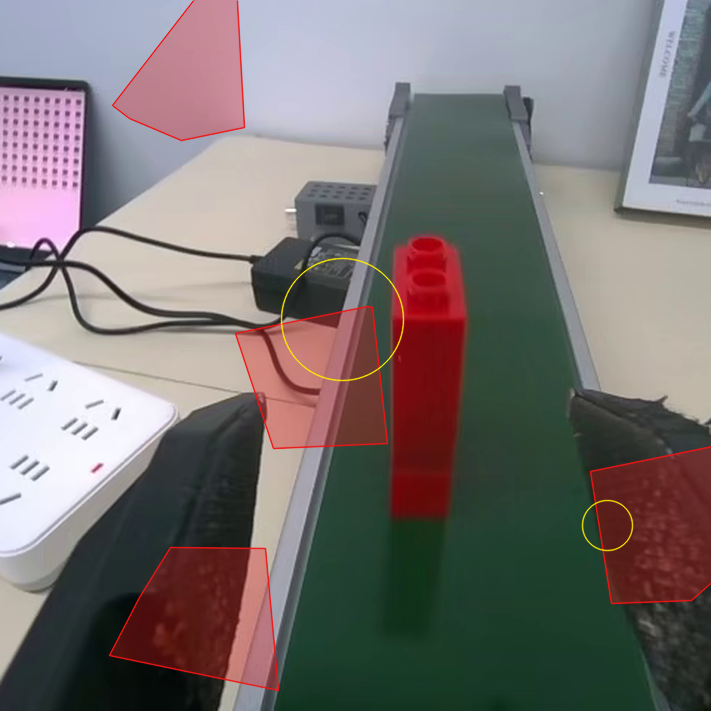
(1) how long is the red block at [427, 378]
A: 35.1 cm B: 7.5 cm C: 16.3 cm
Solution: B
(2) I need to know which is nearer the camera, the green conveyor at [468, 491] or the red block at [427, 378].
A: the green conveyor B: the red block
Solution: B
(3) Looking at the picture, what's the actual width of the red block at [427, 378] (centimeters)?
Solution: 1.6 cm
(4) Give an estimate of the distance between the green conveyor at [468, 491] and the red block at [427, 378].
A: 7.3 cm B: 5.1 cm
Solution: B
